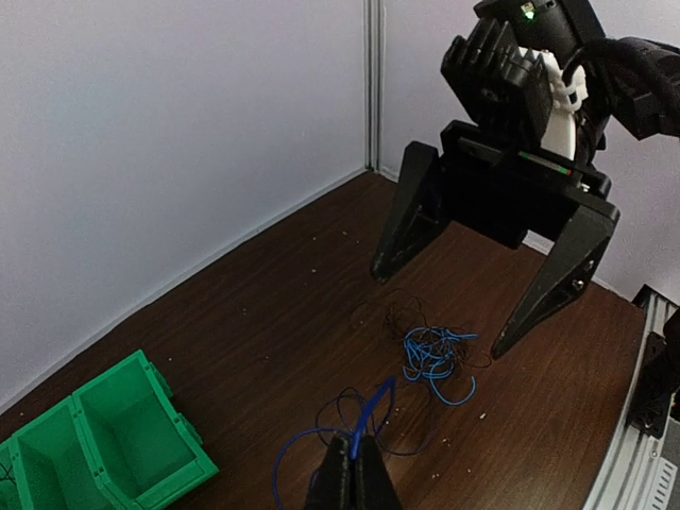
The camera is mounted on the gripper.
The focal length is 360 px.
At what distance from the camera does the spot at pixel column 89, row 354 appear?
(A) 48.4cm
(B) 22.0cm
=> A
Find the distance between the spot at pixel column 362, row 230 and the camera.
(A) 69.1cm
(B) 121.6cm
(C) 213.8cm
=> A
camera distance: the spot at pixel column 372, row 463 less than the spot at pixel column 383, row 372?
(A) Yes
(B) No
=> A
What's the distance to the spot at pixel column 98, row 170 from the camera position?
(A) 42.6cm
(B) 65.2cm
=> A
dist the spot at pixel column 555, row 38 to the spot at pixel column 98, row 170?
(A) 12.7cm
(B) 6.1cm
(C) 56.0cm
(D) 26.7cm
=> C
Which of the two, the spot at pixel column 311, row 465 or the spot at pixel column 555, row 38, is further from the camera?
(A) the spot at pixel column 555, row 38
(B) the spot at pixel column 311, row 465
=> B
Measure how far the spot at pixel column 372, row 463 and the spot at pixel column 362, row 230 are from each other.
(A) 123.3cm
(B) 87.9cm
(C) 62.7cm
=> C
